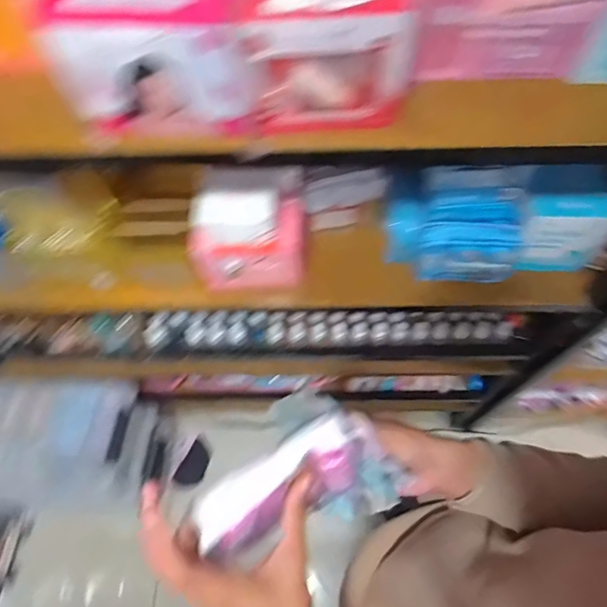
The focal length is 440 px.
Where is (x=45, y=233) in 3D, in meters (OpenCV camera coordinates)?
(-0.360, -0.099, 0.629)

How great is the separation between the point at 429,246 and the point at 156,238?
1.294 feet

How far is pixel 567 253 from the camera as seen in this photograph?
0.65 metres

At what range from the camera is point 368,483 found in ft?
1.43

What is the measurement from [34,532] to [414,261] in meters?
1.41

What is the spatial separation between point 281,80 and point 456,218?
360 mm

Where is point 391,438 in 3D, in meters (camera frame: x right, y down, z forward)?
(0.084, 0.128, 0.423)

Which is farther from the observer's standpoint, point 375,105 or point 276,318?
point 276,318

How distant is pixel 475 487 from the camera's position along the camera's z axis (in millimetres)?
416

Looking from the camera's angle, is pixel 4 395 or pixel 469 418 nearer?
pixel 4 395

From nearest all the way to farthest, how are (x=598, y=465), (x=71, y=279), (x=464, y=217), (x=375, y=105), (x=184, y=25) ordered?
(x=184, y=25)
(x=375, y=105)
(x=598, y=465)
(x=464, y=217)
(x=71, y=279)

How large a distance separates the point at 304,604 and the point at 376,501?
0.12 meters

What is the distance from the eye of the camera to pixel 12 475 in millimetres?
1198

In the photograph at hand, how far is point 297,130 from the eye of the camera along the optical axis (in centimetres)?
40.3

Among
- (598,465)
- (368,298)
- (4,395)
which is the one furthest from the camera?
(4,395)

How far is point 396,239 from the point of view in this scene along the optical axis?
666mm

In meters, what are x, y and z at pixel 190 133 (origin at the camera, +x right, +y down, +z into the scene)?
(-0.102, -0.155, 0.399)

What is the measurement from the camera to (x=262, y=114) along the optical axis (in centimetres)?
38.4

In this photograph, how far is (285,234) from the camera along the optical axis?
0.66m

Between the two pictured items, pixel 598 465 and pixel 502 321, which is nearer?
pixel 598 465

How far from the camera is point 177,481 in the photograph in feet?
4.70

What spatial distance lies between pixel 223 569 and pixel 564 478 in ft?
1.03

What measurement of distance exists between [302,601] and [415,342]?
624mm
